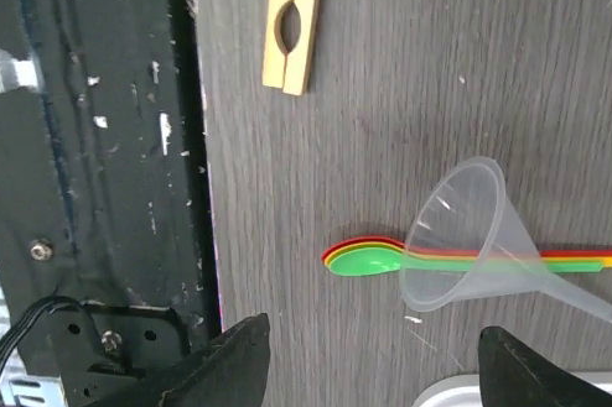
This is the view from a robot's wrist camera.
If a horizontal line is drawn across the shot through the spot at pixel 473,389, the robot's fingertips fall above it.
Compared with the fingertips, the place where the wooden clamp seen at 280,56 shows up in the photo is higher.
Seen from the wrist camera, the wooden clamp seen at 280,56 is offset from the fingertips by 1.4 inches left.
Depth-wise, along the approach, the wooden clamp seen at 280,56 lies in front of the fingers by 4.3 inches.
